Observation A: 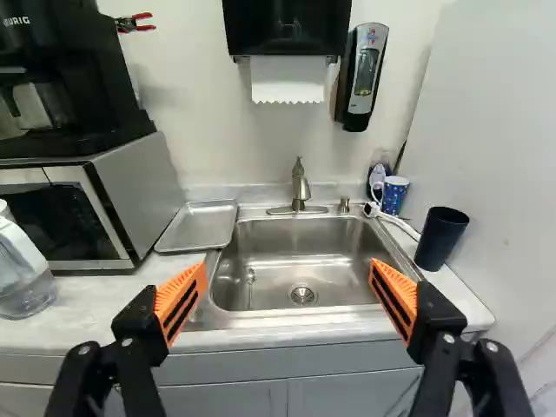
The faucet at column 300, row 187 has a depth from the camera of 62.6 centimetres.
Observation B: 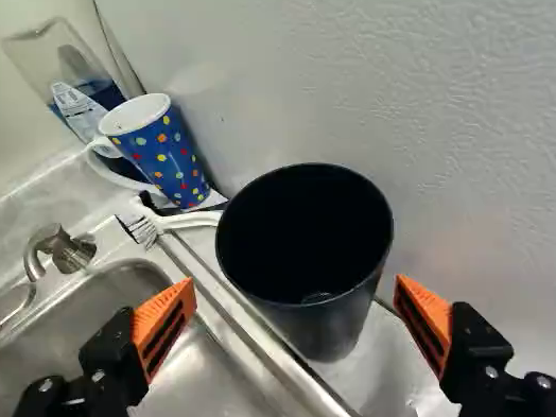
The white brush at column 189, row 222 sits 35.3 centimetres from the camera.
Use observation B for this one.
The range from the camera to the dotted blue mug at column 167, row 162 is 33.7 centimetres.
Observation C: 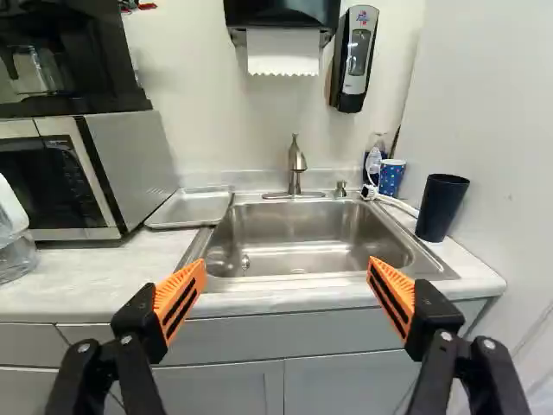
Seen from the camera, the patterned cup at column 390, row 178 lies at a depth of 77.1 centimetres.
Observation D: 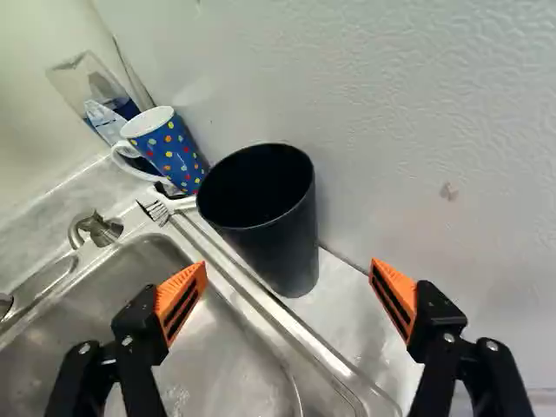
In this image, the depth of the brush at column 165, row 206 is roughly 36.6 centimetres.
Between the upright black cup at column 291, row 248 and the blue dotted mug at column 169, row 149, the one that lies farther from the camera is the blue dotted mug.
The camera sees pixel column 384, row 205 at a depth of 16.6 centimetres.
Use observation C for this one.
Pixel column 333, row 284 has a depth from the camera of 43.5 centimetres.
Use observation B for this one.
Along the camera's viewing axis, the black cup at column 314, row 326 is 11.9 centimetres out.
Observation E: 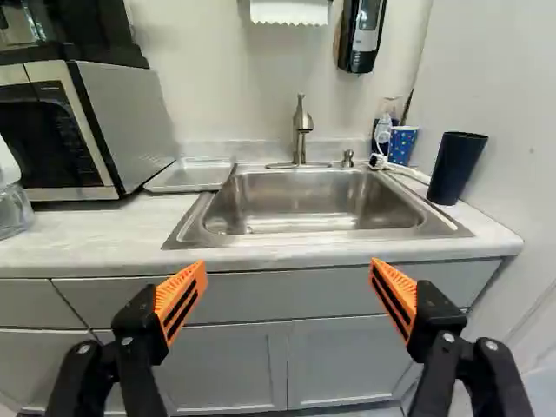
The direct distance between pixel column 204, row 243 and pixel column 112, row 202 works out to 35.5 centimetres.
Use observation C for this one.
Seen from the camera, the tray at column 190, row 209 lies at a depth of 72.6 centimetres.
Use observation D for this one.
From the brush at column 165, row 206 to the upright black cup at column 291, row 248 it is 30.4 centimetres.
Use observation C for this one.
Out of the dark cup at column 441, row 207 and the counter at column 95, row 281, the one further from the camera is the dark cup.
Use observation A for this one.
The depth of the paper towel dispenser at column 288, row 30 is 47.5 centimetres.
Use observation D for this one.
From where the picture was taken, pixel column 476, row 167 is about 10.7 centimetres away.
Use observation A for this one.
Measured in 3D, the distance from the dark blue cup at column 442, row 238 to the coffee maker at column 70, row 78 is 97.9 centimetres.
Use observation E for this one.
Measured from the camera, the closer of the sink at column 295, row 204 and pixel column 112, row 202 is pixel column 112, row 202.
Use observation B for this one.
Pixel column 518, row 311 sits 13.4 centimetres from the camera.
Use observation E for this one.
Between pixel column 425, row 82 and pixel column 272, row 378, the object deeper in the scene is pixel column 425, row 82.
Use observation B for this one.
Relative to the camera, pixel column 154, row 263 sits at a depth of 34.7 centimetres.
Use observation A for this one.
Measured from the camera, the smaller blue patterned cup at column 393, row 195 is 78.1 centimetres away.
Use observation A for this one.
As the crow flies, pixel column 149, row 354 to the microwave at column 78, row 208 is 54.1 centimetres.
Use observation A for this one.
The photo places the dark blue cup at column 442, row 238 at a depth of 52.6 centimetres.
